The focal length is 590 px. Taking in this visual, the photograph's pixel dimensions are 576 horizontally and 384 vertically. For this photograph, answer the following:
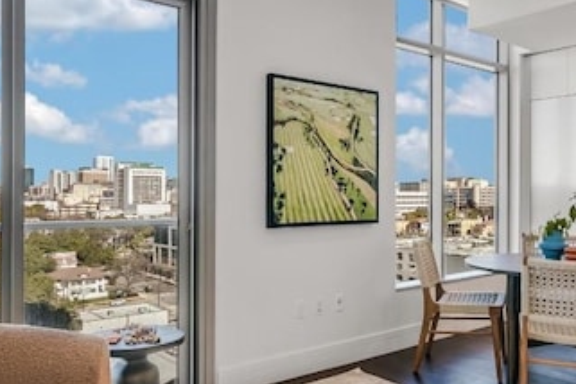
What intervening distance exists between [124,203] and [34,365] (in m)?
1.27

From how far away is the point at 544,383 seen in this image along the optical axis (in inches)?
146

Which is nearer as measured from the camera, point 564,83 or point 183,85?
point 183,85

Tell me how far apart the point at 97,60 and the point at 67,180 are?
0.69 metres

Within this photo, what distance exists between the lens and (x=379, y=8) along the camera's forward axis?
15.1 ft

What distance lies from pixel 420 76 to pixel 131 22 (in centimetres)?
266

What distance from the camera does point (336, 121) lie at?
4.25 m

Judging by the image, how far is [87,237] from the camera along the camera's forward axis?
10.8 ft

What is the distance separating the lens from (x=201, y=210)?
3.60 metres

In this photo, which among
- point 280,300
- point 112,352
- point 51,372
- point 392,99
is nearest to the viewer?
point 51,372

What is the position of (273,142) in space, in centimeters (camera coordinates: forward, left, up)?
(389, 8, 32)

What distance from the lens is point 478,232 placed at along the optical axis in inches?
222

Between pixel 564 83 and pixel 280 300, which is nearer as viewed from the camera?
pixel 280 300

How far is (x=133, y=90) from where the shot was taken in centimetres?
350

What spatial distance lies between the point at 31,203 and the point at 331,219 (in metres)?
1.94

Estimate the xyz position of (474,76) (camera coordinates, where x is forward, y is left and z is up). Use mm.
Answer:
(5641, -1820, 1122)

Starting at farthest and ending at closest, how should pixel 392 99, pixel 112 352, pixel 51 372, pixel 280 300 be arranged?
pixel 392 99 → pixel 280 300 → pixel 112 352 → pixel 51 372

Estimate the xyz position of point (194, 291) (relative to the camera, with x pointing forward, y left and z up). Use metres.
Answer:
(3.63, 0.55, -0.60)

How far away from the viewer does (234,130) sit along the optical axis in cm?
374

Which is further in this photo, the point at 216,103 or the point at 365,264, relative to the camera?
the point at 365,264

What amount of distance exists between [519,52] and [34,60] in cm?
450

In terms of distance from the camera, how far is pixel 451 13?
17.7 feet

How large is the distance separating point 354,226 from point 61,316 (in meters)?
2.09
